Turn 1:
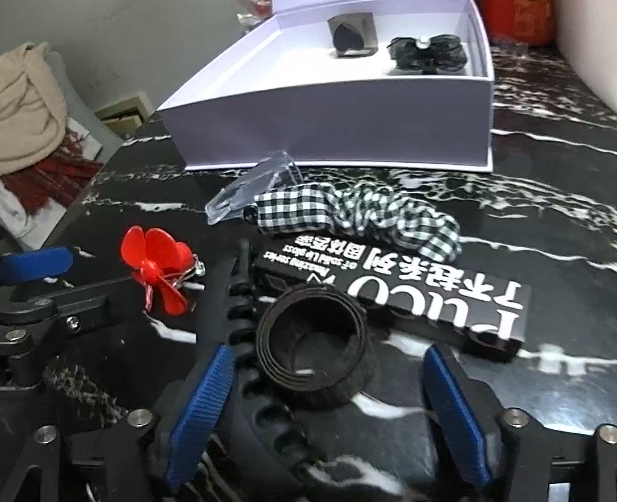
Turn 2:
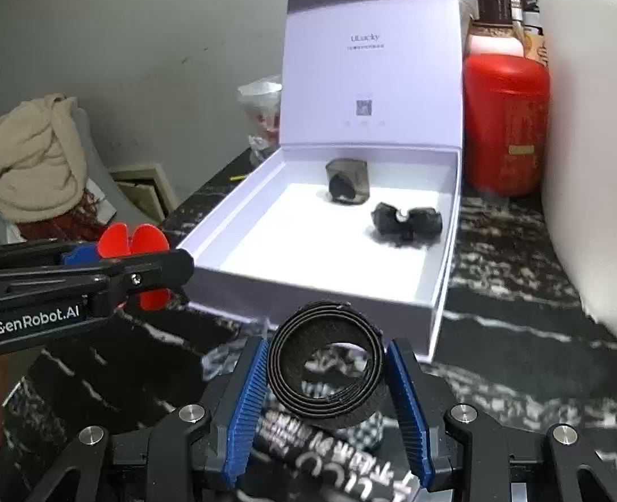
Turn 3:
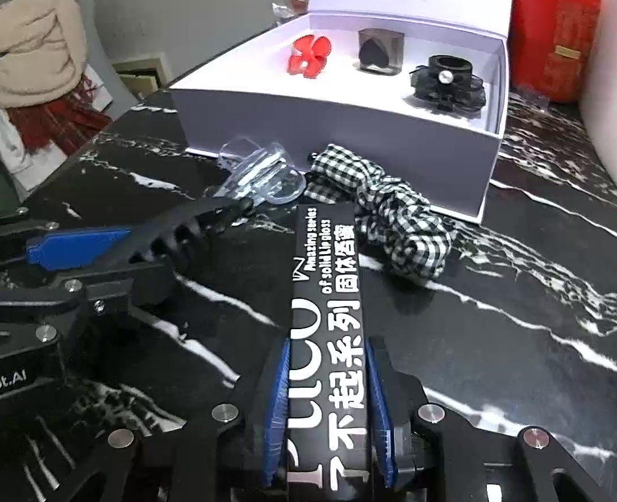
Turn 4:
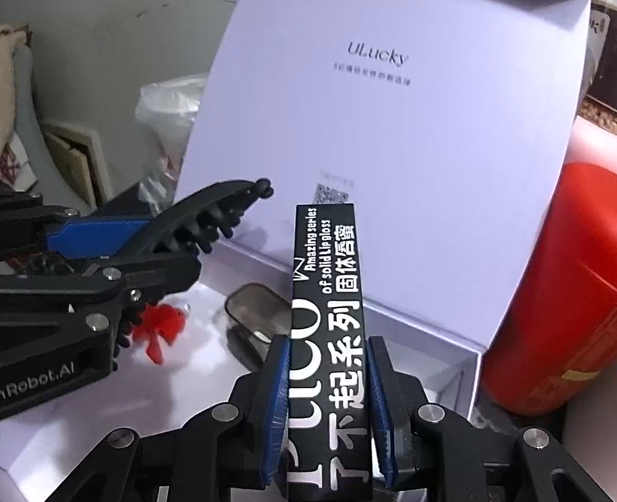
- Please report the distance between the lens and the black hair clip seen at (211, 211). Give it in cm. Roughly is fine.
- ~16 cm
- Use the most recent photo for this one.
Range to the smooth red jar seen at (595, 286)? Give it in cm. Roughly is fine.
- ~12 cm
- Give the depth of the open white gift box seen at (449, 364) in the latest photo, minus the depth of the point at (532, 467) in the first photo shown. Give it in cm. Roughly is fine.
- 13 cm
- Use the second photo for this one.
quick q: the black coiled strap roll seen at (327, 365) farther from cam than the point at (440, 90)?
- no
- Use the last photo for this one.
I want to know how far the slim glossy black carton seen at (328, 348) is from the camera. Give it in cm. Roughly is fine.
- ~11 cm
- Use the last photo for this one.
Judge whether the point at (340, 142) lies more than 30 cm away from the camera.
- no
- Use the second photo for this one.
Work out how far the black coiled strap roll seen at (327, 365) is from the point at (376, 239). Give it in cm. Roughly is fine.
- ~15 cm
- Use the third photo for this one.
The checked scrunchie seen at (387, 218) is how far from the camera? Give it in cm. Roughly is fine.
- ~16 cm
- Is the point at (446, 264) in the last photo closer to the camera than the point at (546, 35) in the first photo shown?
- yes
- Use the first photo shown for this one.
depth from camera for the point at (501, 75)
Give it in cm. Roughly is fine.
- ~25 cm
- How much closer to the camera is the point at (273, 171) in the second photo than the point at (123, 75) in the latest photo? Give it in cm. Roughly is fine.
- 12 cm
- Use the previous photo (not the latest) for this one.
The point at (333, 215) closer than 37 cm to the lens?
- yes
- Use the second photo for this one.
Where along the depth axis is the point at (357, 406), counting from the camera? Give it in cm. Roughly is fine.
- ~10 cm
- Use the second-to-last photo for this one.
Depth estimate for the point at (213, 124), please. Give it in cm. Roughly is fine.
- ~23 cm
